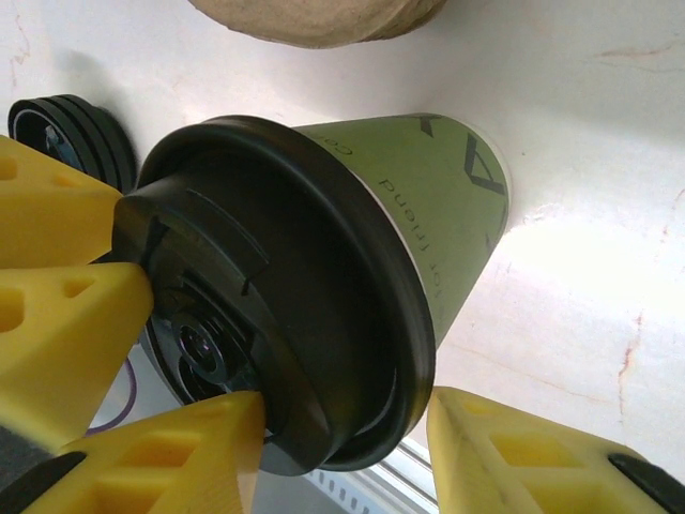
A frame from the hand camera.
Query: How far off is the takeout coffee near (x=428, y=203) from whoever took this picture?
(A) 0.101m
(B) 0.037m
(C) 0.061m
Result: A
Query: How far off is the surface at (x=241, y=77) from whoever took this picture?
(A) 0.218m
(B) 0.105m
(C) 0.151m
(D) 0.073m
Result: A
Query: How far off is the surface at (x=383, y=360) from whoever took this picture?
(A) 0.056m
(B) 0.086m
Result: B
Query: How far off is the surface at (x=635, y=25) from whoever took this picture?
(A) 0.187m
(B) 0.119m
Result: B
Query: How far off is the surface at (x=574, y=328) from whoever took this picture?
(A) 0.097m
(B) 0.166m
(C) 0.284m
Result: B
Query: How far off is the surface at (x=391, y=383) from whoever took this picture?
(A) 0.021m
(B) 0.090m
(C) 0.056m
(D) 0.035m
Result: B
